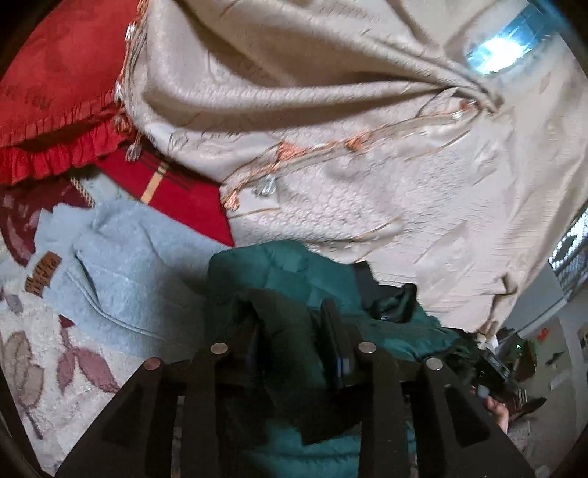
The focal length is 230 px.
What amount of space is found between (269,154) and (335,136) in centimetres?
9.3

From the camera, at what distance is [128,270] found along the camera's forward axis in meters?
0.17

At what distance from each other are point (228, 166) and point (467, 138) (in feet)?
1.23

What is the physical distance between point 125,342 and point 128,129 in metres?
0.23

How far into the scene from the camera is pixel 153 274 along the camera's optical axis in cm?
18.4

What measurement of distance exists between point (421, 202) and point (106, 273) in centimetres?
39.8

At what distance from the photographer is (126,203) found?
0.20 meters

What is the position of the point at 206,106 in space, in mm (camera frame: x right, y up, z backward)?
(-93, 150, -194)

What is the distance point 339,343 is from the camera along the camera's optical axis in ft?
0.26

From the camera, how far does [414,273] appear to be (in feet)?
1.27

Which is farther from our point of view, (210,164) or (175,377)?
(210,164)

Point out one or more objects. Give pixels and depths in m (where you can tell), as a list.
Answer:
- beige bedspread (368, 147): 0.265 m
- green jacket (294, 268): 0.243 m
- red cushion (59, 92)
- floral blanket (33, 353)
- blue sweater (121, 272): 0.168 m

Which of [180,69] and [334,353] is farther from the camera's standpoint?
[180,69]

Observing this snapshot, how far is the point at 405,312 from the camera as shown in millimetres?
344

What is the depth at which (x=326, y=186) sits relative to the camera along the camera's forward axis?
28.6 centimetres

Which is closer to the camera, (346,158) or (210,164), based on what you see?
(210,164)

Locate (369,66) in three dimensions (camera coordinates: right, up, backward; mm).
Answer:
(93, 222, -201)

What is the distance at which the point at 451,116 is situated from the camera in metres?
0.26
